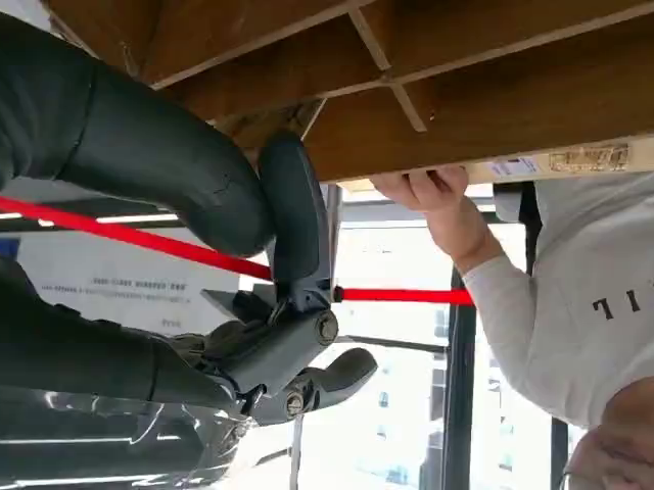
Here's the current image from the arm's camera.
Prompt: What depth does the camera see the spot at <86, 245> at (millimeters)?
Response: 4297

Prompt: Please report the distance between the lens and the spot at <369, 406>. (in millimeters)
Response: 3900

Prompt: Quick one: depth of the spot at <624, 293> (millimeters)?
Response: 695

